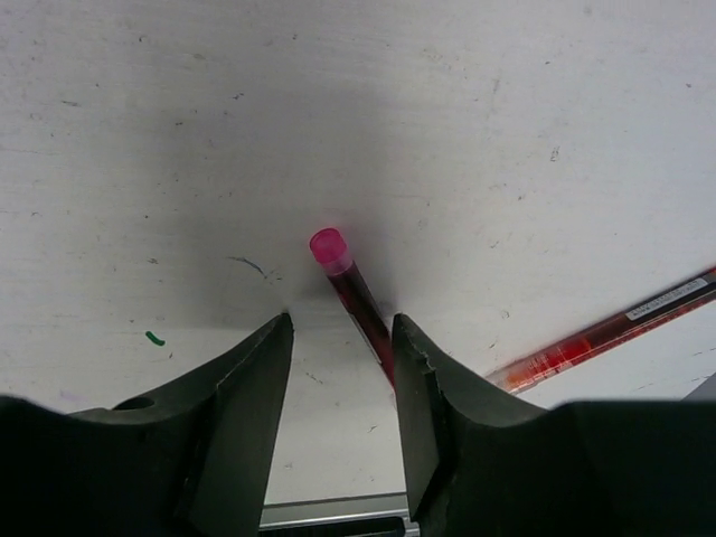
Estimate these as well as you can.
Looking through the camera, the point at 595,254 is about 15.0cm away.
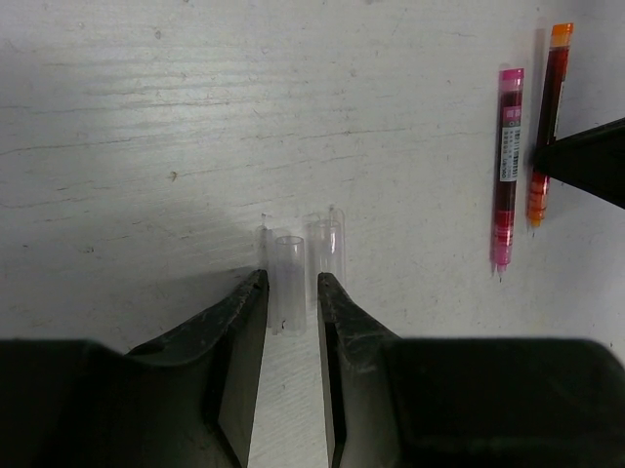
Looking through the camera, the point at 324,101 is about 14.8cm away.
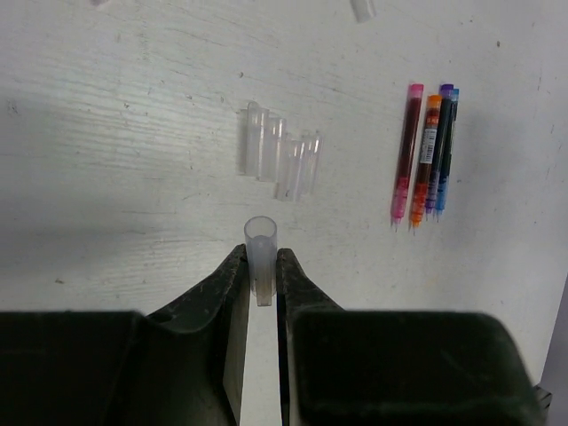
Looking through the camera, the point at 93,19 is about 15.6cm away.
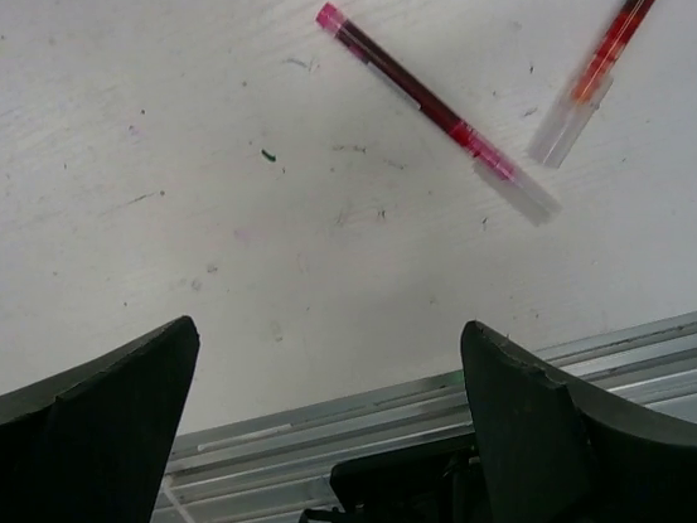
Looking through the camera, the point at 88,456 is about 8.9cm away.
